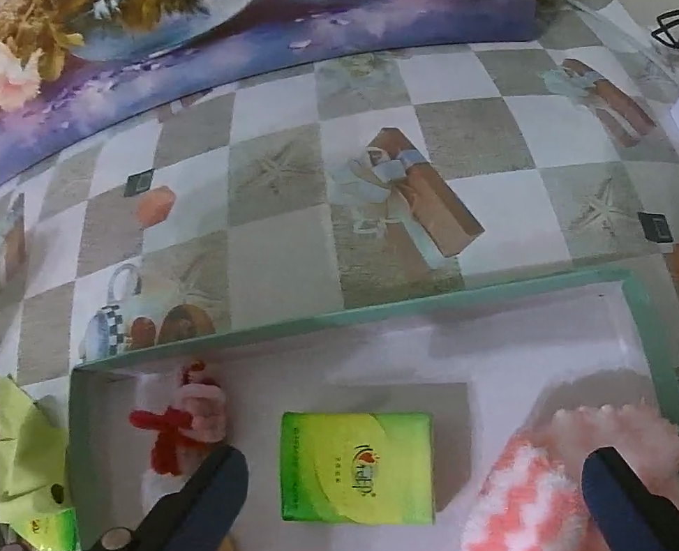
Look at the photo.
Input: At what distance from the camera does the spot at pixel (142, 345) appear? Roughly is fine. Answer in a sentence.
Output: The estimated depth of the spot at pixel (142, 345) from the camera is 23 cm.
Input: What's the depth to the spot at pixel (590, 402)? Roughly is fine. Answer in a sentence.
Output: From the lens, the spot at pixel (590, 402) is about 17 cm away.
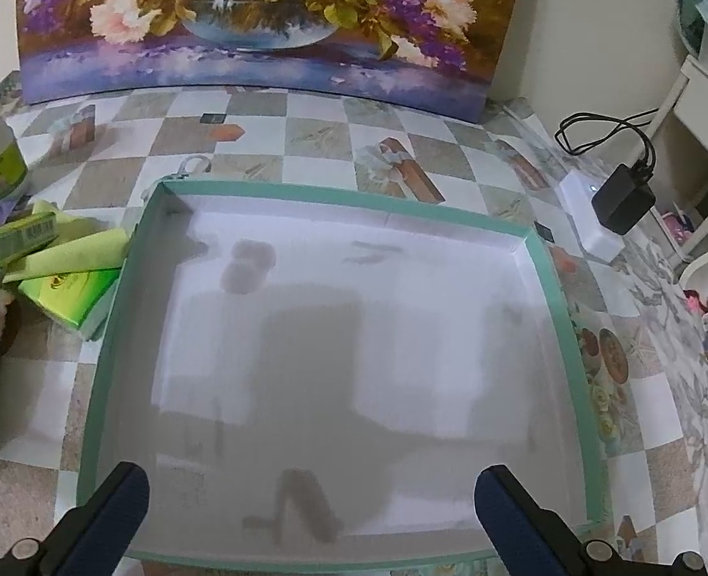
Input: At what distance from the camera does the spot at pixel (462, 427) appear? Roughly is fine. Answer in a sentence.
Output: The estimated depth of the spot at pixel (462, 427) from the camera is 22 cm.
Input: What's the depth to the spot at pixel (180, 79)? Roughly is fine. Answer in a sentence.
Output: From the lens, the spot at pixel (180, 79) is about 39 cm away.
